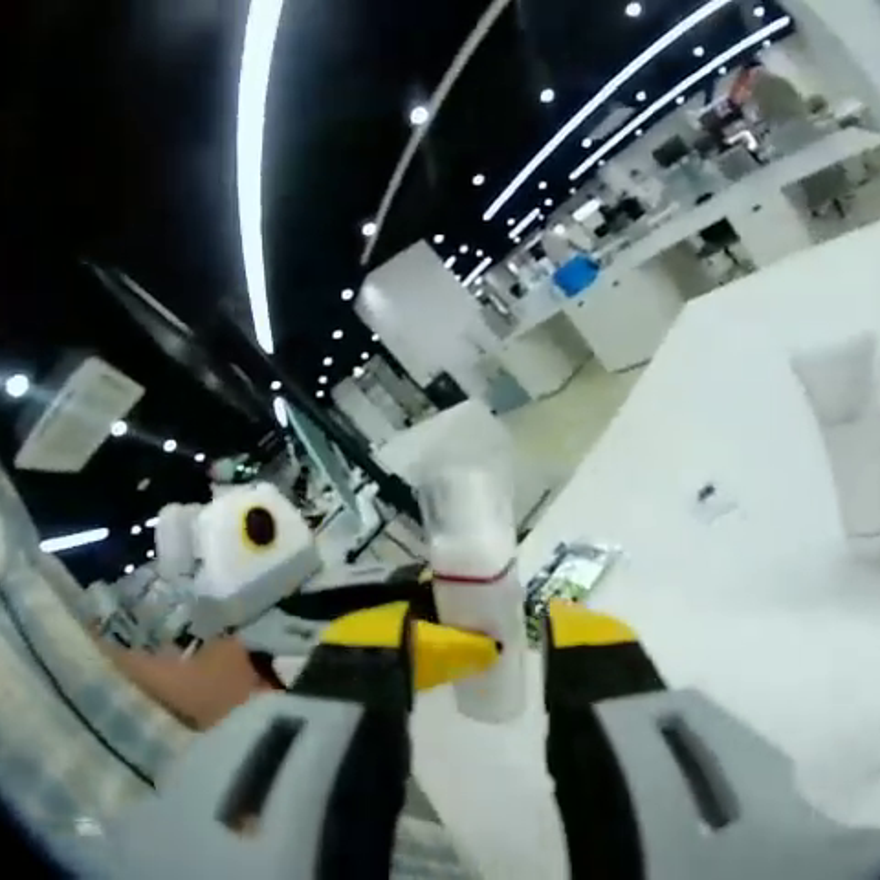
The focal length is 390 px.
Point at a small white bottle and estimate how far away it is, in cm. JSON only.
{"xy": [466, 503], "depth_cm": 12.4}
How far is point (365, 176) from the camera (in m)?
2.849
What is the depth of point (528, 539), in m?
0.596
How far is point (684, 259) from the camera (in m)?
2.456
